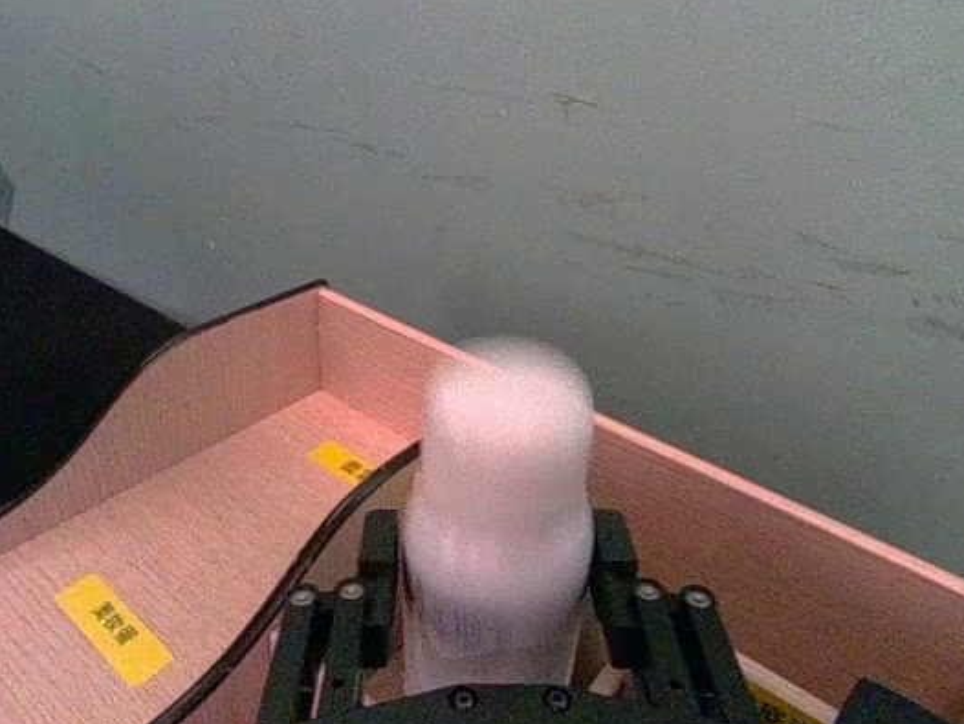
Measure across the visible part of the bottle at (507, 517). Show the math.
Actual size ≈ 3.8 cm
Opposite edges: (404, 516), (592, 518)
Size in the image = √((592 − 404)² + (518 − 516)²) = 188 px
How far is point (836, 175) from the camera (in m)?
0.258
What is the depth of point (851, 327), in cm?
27.3
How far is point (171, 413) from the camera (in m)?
0.286
